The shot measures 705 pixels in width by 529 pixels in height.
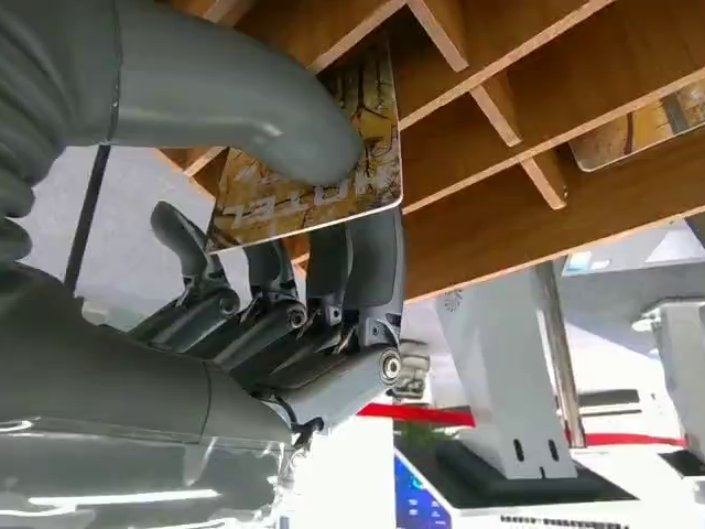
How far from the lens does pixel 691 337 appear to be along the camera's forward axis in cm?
292.7

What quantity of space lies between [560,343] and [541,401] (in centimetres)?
85.0

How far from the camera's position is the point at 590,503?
1.015 meters

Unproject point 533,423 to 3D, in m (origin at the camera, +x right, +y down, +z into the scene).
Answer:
(0.428, 0.377, 1.115)

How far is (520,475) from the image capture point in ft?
3.396

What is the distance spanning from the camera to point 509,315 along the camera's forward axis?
1239 millimetres

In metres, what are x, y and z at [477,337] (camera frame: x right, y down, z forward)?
(0.310, 0.182, 1.178)

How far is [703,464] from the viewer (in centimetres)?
264.6

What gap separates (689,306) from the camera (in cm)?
297.6

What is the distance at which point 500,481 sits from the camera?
3.313ft

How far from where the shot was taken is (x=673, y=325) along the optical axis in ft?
9.694

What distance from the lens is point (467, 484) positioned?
3.355 ft

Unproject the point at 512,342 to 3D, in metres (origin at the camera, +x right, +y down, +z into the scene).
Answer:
(0.408, 0.198, 1.205)
